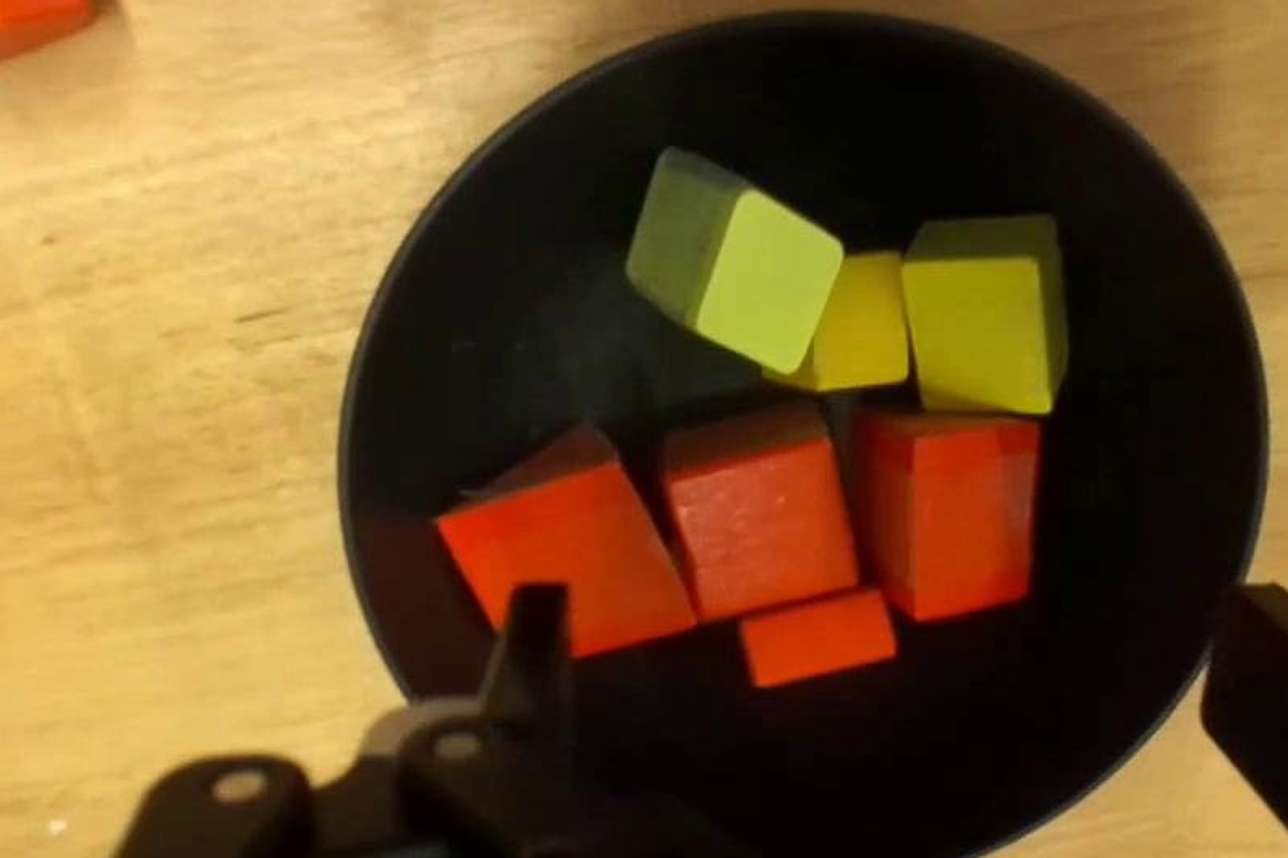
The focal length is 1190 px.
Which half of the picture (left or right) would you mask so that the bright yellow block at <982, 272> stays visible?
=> left
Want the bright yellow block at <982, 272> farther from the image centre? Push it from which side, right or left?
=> left
